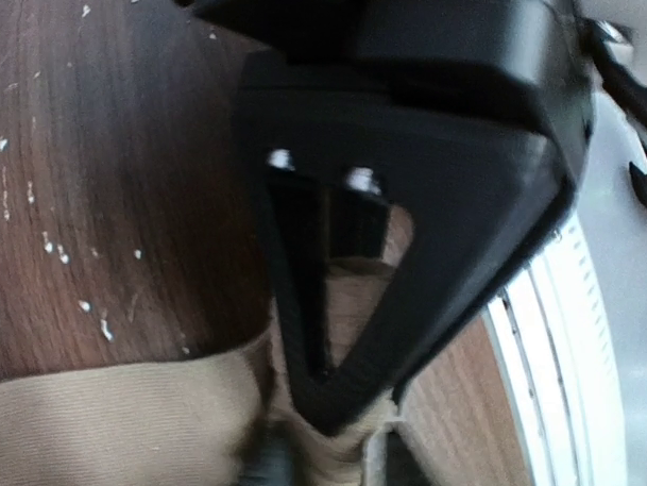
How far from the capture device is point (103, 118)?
3.79 inches

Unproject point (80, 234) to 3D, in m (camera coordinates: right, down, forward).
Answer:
(-0.070, -0.003, 0.087)

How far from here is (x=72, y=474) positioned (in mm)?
68

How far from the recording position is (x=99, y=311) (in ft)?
0.278

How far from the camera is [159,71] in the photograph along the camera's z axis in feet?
0.355

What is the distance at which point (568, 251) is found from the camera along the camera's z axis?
191 mm

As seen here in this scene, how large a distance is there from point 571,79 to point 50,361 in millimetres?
130

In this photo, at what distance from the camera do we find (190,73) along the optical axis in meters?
0.113

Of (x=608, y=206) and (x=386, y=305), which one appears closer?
(x=386, y=305)

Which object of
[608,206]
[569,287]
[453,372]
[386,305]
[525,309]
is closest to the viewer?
[386,305]

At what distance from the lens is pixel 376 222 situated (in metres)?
0.100

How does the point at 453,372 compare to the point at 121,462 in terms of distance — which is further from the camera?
the point at 453,372

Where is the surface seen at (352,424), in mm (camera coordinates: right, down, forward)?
(7, 43, 78)

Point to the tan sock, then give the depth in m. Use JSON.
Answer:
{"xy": [121, 414], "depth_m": 0.080}

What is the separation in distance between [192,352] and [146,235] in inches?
1.43

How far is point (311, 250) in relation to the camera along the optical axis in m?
0.082

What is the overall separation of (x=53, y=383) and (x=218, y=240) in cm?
6.5

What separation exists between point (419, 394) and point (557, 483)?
0.458ft
